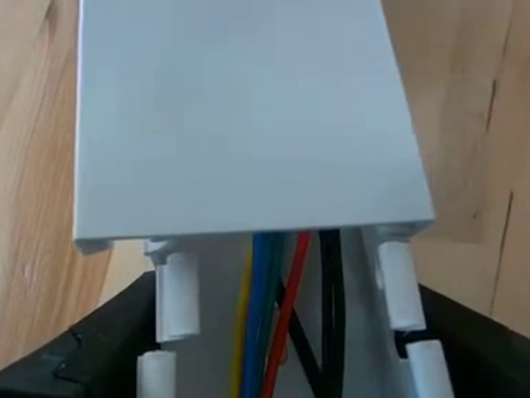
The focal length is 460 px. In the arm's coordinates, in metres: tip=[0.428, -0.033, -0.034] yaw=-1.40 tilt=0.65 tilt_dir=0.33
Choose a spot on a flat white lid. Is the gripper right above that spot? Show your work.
Flat white lid: at (230, 95)
Where the gripper would land: (276, 292)
Gap right in the picture: about -0.005 m
Gap up in the picture: about 0.030 m
Picture right, in the arm's axes = (cos(yaw), sin(yaw)) = (cos(-1.40), sin(-1.40)) = (0.170, -0.985)
Picture up, in the arm's axes = (-sin(yaw), cos(yaw)) = (0.985, 0.170)
Move = gap right * picture right + gap up * picture up = -0.005 * (0.170, -0.985) + 0.030 * (0.985, 0.170) = (0.029, 0.010) m
Target = tip + move = (0.428, -0.033) + (0.029, 0.010) = (0.457, -0.023) m
Length of the move = sqrt(0.029^2 + 0.010^2) = 0.031 m
Lined up (within 0.02 m)? 0.031 >= 0.02, so no
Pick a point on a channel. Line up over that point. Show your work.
Channel: at (176, 300)
Where the gripper would land: (276, 292)
Gap right in the picture: about -0.015 m
Gap up in the picture: about -0.006 m
Picture right, in the arm's axes = (cos(yaw), sin(yaw)) = (cos(-1.40), sin(-1.40)) = (0.170, -0.985)
Picture up, in the arm's axes = (-sin(yaw), cos(yaw)) = (0.985, 0.170)
Move = gap right * picture right + gap up * picture up = -0.015 * (0.170, -0.985) + (-0.006) * (0.985, 0.170) = (-0.008, 0.014) m
Target = tip + move = (0.428, -0.033) + (-0.008, 0.014) = (0.420, -0.019) m
Length of the move = sqrt((-0.008)^2 + 0.014^2) = 0.016 m
Already lined up (within 0.02 m)? 0.016 < 0.02, so yes
